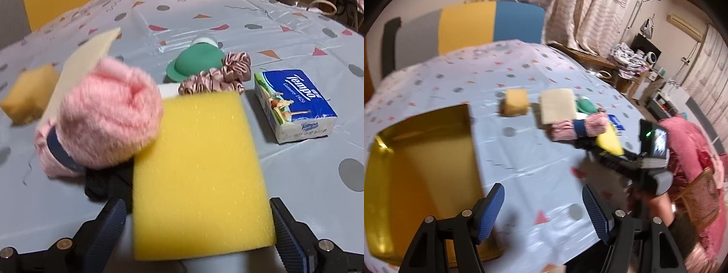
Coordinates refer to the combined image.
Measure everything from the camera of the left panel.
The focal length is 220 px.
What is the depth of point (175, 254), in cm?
9.1
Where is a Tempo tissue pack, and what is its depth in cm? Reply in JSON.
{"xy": [296, 104], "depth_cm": 16.0}
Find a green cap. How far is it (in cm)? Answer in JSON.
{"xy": [194, 64], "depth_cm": 21.0}
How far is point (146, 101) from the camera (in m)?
0.105
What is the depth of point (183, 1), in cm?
41.3
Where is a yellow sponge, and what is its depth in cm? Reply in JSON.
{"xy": [200, 176], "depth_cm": 11.0}
